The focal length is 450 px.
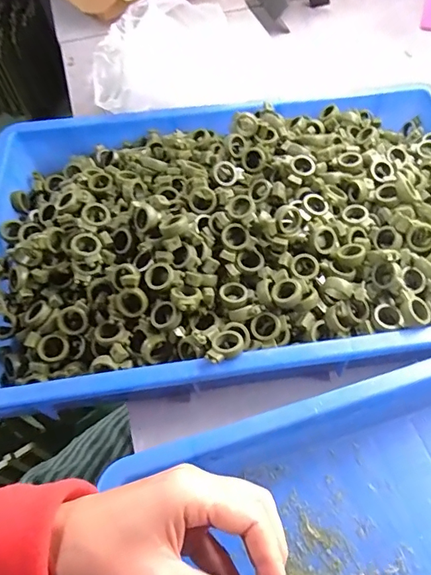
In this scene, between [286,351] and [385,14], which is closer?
[286,351]

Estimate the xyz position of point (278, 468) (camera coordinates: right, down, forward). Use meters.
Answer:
(0.057, 0.160, 0.395)

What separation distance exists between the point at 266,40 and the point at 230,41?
200 mm

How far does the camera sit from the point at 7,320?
0.473 meters

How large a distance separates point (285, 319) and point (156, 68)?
1.432ft

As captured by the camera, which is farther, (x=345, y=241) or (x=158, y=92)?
(x=158, y=92)

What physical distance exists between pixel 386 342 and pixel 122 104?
0.465 meters

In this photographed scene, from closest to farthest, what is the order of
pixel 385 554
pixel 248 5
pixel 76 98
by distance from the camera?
1. pixel 385 554
2. pixel 76 98
3. pixel 248 5

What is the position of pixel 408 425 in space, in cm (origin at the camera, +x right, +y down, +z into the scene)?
(18.0, 12.8, 40.5)

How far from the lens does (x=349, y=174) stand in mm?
472

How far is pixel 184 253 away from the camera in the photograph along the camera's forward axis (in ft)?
1.409

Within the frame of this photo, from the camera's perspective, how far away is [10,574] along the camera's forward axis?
0.811 feet

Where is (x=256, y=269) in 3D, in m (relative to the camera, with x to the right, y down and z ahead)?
(0.040, -0.017, 0.424)

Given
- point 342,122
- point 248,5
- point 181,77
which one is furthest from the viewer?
point 248,5

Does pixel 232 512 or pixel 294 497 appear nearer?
pixel 232 512

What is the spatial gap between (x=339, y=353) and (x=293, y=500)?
13.0 cm

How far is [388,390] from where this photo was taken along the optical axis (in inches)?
14.03

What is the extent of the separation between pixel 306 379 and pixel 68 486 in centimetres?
24.9

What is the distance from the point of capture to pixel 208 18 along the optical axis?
24.22 inches

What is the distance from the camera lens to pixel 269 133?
20.44 inches

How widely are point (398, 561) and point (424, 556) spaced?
2.3cm

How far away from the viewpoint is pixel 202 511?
0.808 ft

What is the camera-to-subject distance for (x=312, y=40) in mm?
823
